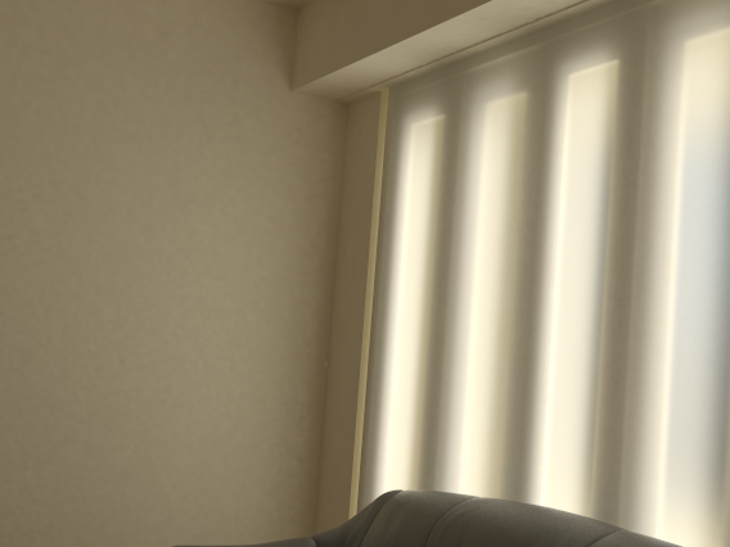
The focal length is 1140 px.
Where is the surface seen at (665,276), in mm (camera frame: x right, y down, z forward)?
(903, 10, 3396)

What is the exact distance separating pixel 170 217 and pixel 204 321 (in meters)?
0.49

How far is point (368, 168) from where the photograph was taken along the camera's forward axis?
5.28m

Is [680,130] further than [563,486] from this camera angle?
No

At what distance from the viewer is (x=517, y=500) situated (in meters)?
3.93

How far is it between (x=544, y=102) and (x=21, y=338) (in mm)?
2372

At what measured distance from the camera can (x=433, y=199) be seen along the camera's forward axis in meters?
4.68

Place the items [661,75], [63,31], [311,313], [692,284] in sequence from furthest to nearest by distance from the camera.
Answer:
[311,313] → [63,31] → [661,75] → [692,284]

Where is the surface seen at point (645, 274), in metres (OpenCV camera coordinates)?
(0.86, 0.00, 3.47)

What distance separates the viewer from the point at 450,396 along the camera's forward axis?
173 inches

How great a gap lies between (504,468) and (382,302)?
3.89ft

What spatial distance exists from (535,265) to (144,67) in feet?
6.94

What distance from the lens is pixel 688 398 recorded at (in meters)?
3.25

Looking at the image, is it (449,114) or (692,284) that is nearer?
(692,284)

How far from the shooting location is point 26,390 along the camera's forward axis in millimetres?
4804

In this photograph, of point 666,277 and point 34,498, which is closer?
point 666,277

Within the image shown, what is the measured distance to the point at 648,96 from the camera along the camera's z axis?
3556mm

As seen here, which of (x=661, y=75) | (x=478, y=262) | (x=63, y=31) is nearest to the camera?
(x=661, y=75)

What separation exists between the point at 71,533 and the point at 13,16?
2191 millimetres

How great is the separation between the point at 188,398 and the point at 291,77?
1.58 m

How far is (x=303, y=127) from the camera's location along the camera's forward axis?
5445 mm

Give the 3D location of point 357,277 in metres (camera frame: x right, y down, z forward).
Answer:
(-0.03, 0.02, 5.25)

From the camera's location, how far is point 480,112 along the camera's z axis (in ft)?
14.5
